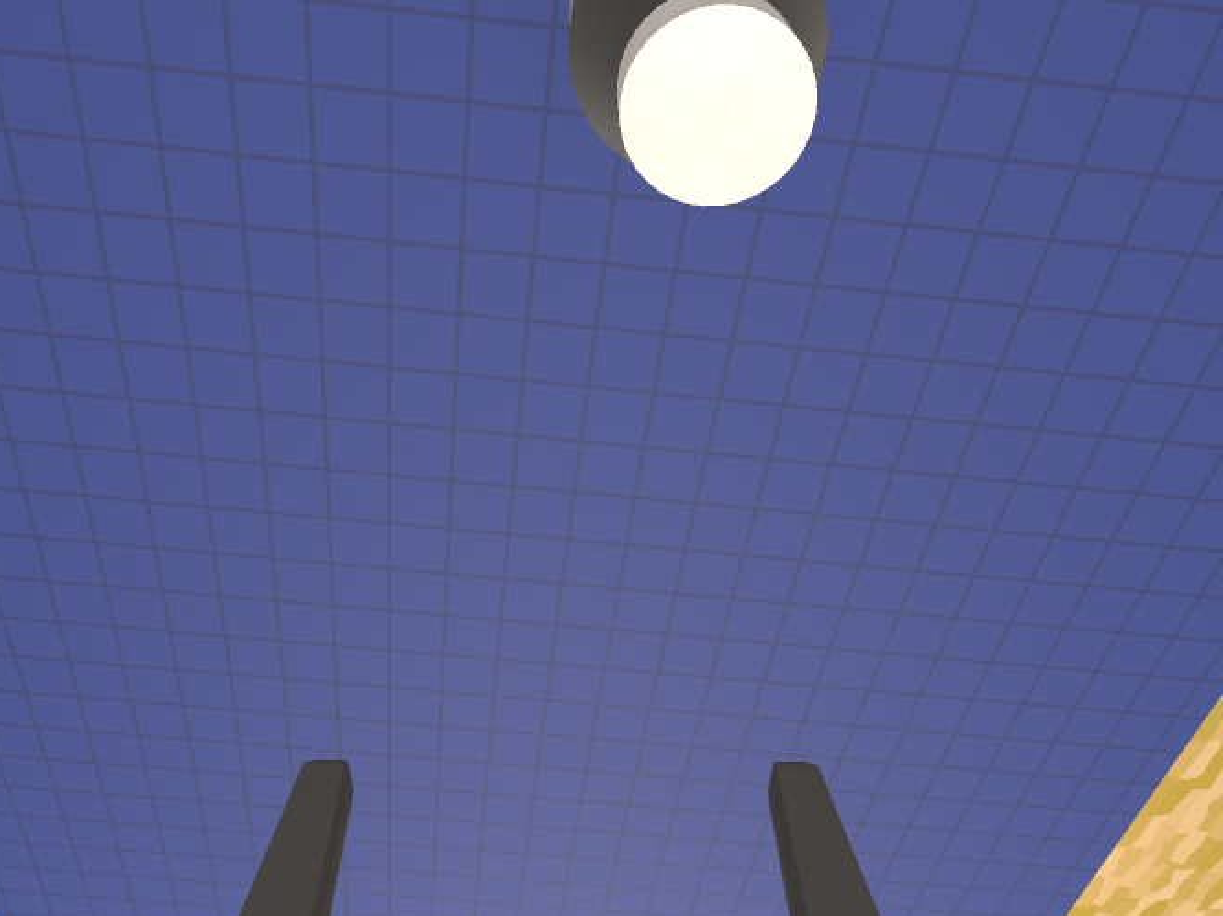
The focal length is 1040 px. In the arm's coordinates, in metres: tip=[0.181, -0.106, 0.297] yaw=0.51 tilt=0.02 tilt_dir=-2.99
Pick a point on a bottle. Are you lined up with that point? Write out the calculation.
Bottle: pixel (700, 89)
Going straight down, the gripper lands at: (575, 176)
Error right in the picture ~ 0.020 m
Error up in the picture ~ 0.056 m
Picture right, in the arm's axes = (cos(yaw), sin(yaw)) = (cos(0.51), sin(0.51)) = (0.873, 0.488)
Picture up, in the arm's axes = (-sin(yaw), cos(yaw)) = (-0.488, 0.873)
Move = error right * picture right + error up * picture up = 0.020 * (0.873, 0.488) + 0.056 * (-0.488, 0.873) = (-0.010, 0.059) m
Goal = tip + move = (0.181, -0.106) + (-0.010, 0.059) = (0.171, -0.047) m
Length of the move = sqrt((-0.010)**2 + 0.059**2) = 0.060 m
Lined up (within 0.02 m)? 0.060 >= 0.02, so no
